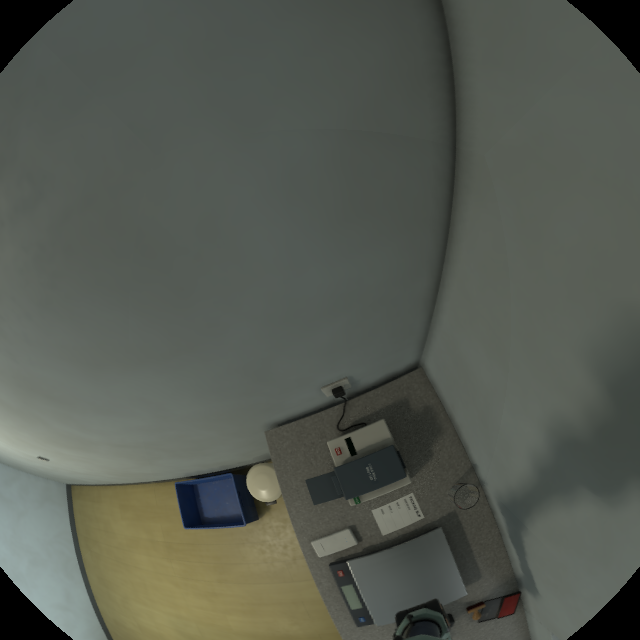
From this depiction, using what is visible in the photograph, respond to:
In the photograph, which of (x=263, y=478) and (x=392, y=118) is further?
(x=263, y=478)

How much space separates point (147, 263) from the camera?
237 millimetres

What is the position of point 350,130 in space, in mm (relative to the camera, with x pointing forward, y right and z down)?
(199, 32, -198)

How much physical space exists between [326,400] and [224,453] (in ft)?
2.29

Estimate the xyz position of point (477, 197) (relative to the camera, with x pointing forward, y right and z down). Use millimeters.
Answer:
(250, 212, -165)

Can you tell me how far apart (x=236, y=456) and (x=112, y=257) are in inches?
51.19

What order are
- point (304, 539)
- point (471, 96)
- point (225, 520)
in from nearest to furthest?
point (471, 96), point (304, 539), point (225, 520)

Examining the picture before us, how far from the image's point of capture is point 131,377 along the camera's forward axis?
38.1cm

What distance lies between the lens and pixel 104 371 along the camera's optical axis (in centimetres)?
33.9

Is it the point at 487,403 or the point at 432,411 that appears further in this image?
the point at 432,411

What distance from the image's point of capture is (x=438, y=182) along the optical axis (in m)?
0.28

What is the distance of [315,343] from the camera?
1.611 ft

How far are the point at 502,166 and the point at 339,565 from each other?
0.98m

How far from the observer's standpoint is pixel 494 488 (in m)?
0.44

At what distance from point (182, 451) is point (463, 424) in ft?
3.66

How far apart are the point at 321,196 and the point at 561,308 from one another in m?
0.31

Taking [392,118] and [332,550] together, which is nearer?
[392,118]

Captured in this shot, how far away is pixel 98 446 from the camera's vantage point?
0.62 meters

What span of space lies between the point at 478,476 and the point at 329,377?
0.59 m

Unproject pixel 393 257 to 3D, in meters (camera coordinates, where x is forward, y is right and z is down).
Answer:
(0.370, 0.118, -0.100)

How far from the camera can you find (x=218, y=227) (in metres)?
0.24

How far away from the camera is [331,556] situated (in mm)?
516

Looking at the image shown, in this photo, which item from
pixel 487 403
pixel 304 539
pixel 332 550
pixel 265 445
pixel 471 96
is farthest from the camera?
pixel 265 445
